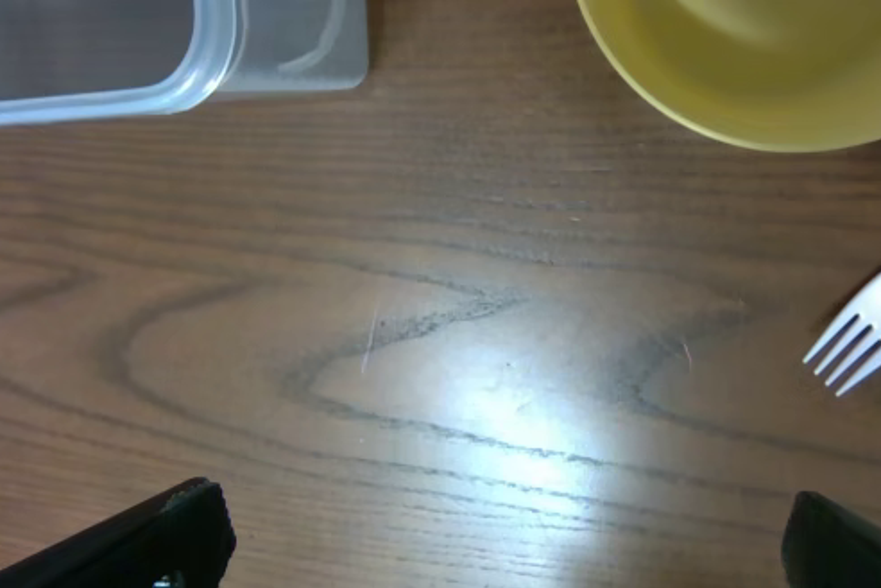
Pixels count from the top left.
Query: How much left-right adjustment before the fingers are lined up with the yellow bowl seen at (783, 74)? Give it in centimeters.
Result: 8.7 right
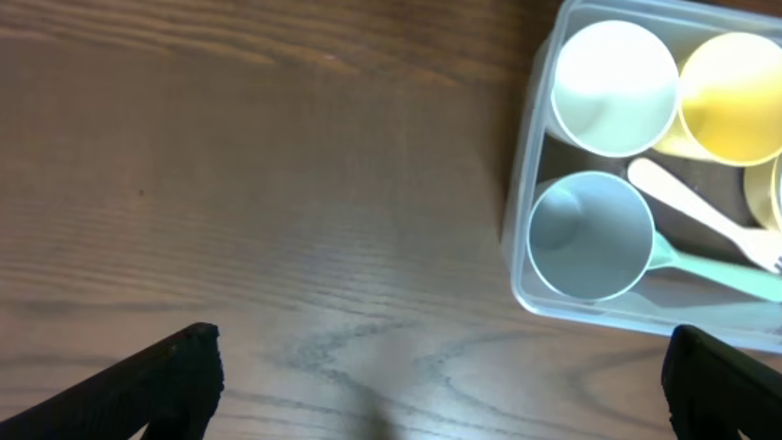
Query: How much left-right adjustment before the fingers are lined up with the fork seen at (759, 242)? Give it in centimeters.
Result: 25.2 right
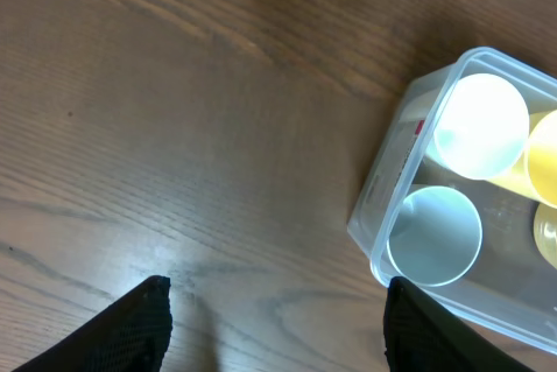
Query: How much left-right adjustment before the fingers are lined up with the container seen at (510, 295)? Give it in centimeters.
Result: 25.3 right
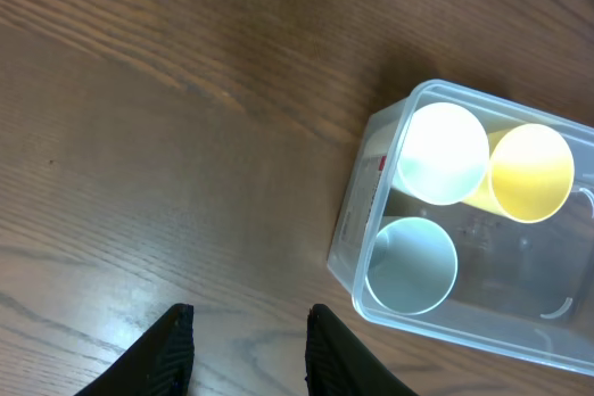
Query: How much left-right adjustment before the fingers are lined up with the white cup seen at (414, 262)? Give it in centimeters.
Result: 15.1 right
